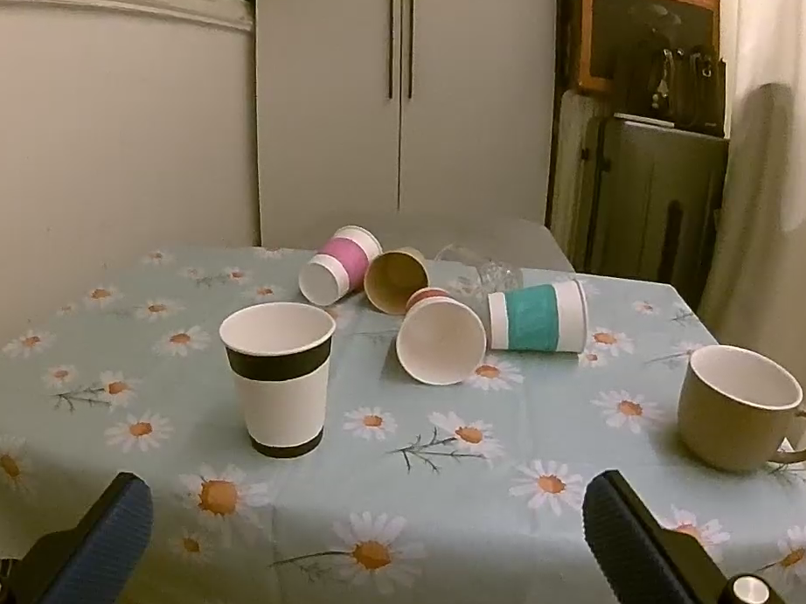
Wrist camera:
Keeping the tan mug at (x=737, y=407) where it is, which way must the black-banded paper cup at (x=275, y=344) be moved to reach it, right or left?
Right.
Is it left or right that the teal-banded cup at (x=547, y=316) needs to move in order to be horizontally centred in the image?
Left.
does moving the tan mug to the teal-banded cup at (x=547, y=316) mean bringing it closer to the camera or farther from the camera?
Farther.
